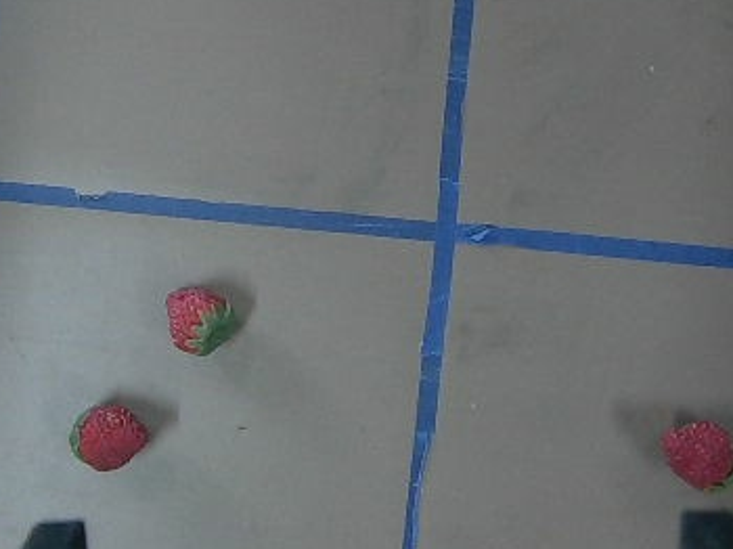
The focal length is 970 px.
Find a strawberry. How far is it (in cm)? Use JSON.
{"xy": [202, 317], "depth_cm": 46.8}
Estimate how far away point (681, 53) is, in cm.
47.8
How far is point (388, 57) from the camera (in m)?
0.487
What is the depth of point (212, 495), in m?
0.500
